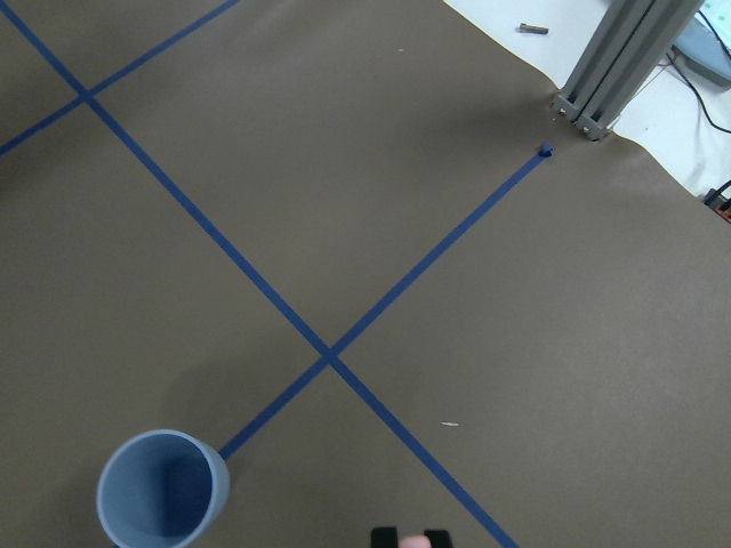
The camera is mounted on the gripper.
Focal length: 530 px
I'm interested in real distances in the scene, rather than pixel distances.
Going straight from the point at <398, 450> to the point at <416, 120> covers 0.350 meters.
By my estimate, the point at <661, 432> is 0.479 meters from the camera.
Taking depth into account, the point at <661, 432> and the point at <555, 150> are 0.304 meters apart.
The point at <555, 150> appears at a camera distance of 0.581 meters.
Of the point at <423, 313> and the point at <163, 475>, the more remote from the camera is the point at <423, 313>.
